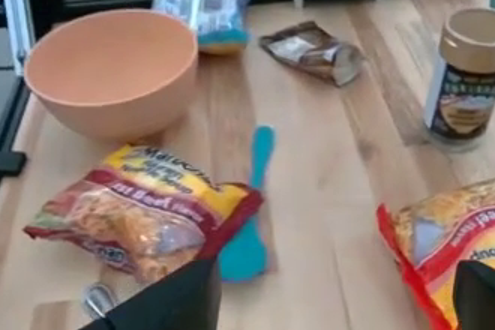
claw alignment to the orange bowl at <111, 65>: left: 18.9 centimeters / up: 0.8 centimeters
